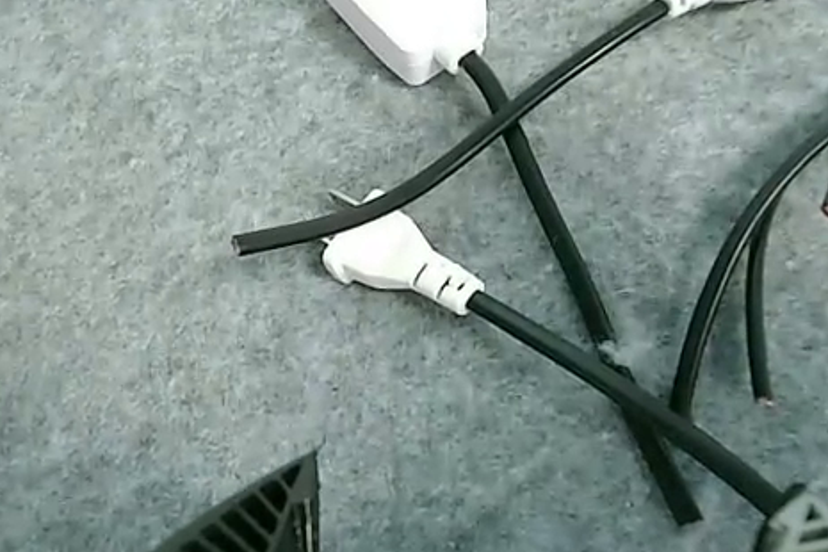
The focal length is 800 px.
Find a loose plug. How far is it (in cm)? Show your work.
Pixel: (392, 257)
Edge pixels: (333, 236), (476, 276)
Size in pixels = sqrt((476 - 333)^2 + (276 - 236)^2) = 148 px
Actual size: about 3.7 cm
Depth = focal length * actual size / size in pixels = 800 * 3.7 / 148 = 20.0 cm
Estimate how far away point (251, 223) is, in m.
0.221
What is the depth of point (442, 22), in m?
0.213
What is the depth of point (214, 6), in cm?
25.7
